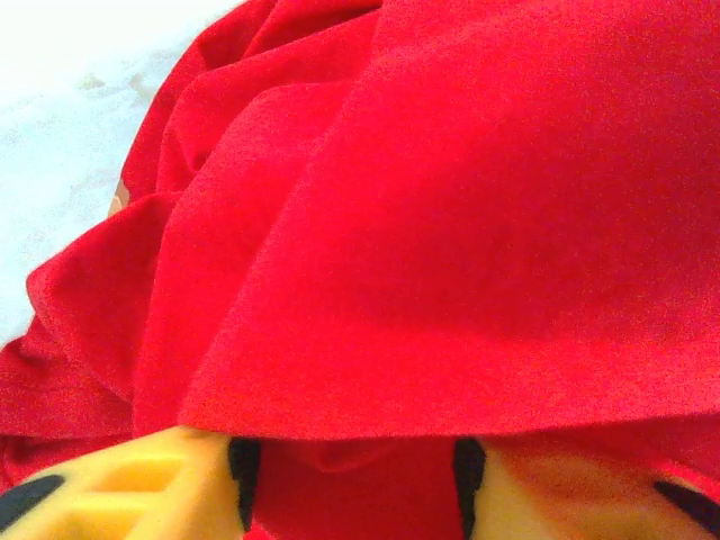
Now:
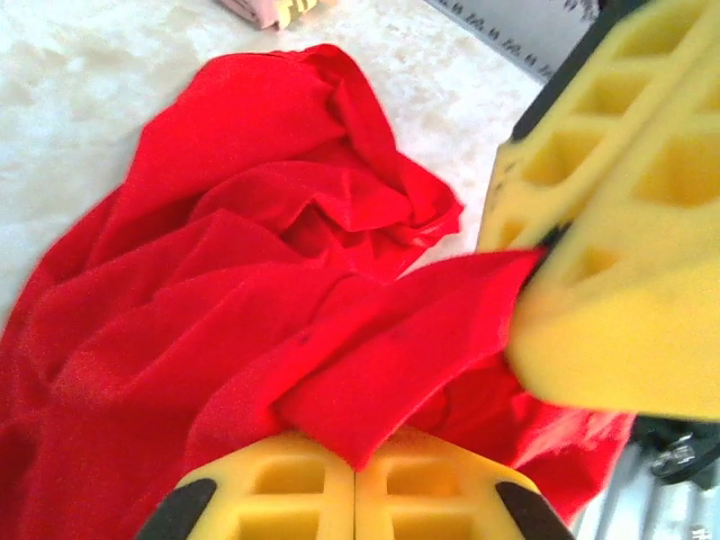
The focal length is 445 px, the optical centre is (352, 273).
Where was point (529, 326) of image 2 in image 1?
moved
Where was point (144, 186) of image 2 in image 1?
out of view
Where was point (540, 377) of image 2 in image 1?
moved
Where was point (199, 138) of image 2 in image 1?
out of view
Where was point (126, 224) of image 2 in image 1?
[291, 21]
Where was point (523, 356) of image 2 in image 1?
moved
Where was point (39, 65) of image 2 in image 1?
out of view
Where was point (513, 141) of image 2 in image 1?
moved
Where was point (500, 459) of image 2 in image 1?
on the gripper
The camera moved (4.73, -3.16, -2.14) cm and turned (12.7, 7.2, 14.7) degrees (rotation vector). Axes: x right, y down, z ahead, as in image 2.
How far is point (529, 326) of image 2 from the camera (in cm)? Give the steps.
Same point in image 1: it moved, so can't triangulate
Depth by eye ≈ 5.7 cm
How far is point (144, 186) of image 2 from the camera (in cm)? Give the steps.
Same point in image 1: out of view, so can't triangulate
Depth by eye ≈ 26.1 cm
